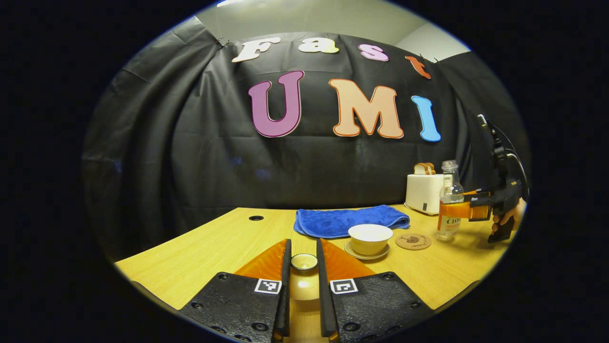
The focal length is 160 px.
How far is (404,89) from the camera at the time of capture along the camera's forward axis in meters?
0.549

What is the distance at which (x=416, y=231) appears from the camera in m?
0.301

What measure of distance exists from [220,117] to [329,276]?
2.516ft

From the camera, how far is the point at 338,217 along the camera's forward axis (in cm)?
41.0

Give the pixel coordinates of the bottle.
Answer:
[449,200]

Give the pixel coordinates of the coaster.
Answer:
(413, 241)

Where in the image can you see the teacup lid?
[304,261]

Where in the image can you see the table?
(200, 247)

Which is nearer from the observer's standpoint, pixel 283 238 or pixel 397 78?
pixel 283 238

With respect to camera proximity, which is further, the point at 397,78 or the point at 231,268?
the point at 397,78

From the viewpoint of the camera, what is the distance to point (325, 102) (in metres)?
0.573

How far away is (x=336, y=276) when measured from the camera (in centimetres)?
7.9

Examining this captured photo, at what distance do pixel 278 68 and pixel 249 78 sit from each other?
0.154 meters

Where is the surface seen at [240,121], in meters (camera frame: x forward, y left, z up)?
(0.613, 0.287, 0.275)

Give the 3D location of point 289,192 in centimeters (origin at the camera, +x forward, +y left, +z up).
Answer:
(63.0, 6.1, -8.4)

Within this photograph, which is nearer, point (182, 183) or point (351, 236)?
point (351, 236)

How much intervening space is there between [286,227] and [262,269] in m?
0.342

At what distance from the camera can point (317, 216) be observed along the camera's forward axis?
0.448 m

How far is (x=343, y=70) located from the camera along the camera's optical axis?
22.13 inches

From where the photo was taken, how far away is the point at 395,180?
58.6 centimetres

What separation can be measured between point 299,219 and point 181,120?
68.6 centimetres
